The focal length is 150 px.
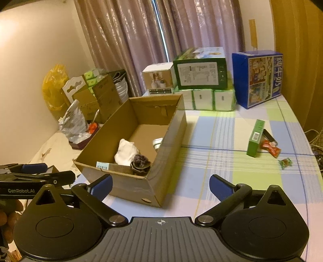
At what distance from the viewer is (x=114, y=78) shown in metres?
1.52

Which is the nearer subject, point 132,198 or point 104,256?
point 104,256

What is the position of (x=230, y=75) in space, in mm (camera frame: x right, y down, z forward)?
(332, -308, 628)

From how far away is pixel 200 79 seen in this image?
534mm

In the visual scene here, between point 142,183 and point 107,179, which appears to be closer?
point 107,179

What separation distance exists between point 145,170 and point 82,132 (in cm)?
96.9

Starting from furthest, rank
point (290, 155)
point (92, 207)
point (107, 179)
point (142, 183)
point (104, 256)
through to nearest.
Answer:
point (290, 155)
point (142, 183)
point (107, 179)
point (92, 207)
point (104, 256)

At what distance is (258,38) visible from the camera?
0.68 m

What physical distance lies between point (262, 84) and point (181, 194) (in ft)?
1.80

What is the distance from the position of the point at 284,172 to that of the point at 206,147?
26.4 cm

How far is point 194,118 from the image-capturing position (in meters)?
0.59

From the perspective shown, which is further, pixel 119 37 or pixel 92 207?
pixel 119 37

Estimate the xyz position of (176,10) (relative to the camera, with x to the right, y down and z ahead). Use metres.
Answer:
(0.148, -1.250, 1.063)

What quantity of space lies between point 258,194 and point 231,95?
53.5 cm

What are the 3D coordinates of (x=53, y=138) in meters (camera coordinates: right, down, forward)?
(-1.195, -0.010, 1.371)

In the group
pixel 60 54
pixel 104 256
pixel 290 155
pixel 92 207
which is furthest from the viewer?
pixel 60 54

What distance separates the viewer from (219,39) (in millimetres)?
1181

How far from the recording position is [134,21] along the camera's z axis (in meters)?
1.25

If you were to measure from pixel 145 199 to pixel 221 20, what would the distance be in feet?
5.24

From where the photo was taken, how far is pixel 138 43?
142.6 centimetres

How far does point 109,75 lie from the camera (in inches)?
54.39

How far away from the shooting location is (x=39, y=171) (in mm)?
199

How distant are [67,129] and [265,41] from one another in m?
1.55
